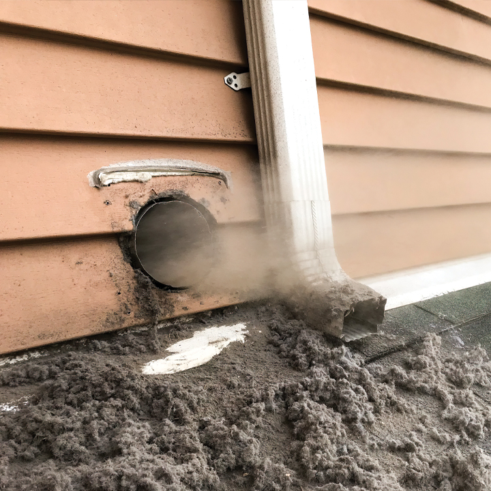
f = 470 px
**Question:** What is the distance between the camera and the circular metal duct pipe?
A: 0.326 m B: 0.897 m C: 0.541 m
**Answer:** C

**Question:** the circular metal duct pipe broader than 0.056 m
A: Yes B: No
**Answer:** A

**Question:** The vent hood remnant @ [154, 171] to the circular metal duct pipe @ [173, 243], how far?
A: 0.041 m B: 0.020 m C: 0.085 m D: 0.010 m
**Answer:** C

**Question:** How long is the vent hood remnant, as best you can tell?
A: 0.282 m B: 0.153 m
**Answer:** B

